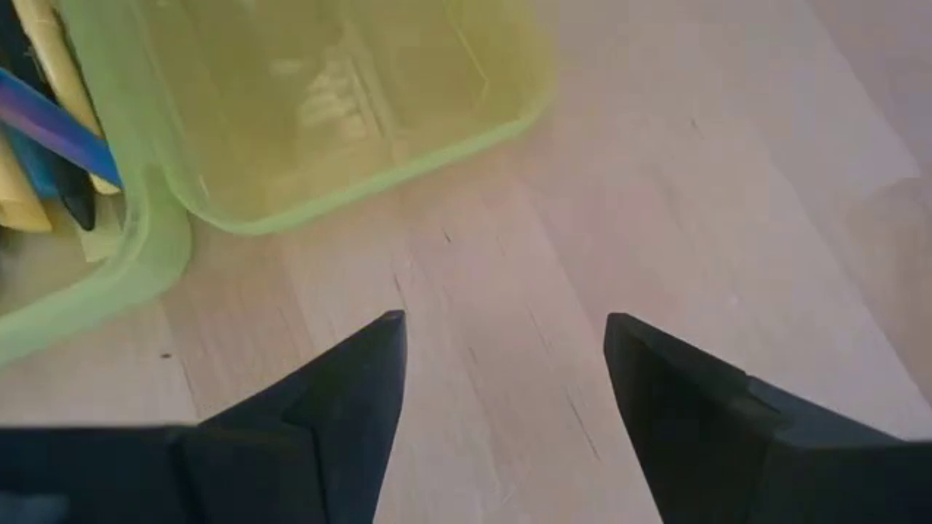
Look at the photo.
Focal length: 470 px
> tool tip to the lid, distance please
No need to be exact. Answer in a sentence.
That's about 137 millimetres.
